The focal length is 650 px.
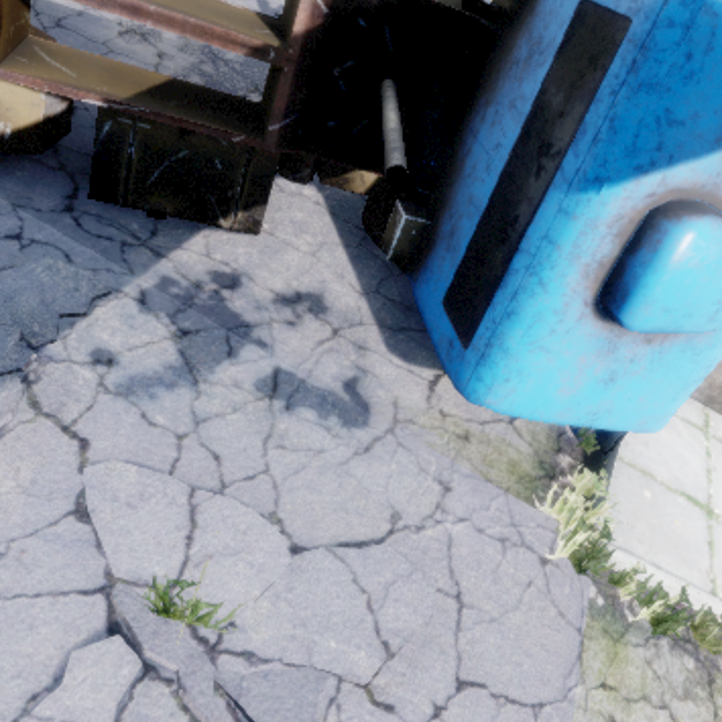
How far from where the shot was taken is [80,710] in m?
3.07

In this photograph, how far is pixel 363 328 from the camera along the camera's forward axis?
545 cm

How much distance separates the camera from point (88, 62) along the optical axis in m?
5.16

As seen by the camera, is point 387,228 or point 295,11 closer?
point 295,11

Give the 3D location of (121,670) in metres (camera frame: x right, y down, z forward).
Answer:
(-1.11, 1.44, 3.21)

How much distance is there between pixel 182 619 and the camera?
3.47 meters

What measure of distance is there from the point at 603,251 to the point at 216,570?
2827 mm

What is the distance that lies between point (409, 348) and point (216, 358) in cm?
163

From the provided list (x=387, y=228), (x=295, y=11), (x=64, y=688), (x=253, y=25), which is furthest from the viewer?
(x=387, y=228)

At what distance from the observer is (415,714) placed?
356cm

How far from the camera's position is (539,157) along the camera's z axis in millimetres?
4667

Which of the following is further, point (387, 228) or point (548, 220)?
point (387, 228)

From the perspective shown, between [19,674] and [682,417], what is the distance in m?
5.63

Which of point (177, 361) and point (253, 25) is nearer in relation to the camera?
point (177, 361)

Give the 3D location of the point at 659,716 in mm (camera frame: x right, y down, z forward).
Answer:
(1865, 2194, 4002)

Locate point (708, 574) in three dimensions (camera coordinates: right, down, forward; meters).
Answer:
(2.70, 1.64, 4.91)

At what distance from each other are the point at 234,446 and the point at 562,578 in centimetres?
239

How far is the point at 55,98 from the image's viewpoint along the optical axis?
529 cm

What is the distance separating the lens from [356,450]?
15.1ft

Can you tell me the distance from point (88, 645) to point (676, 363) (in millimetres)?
3851

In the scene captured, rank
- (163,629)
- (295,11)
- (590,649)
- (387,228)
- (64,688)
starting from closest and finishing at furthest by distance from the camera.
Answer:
1. (64,688)
2. (163,629)
3. (590,649)
4. (295,11)
5. (387,228)

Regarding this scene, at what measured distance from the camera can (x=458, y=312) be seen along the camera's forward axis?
5.45 m

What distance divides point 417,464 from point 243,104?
11.1ft
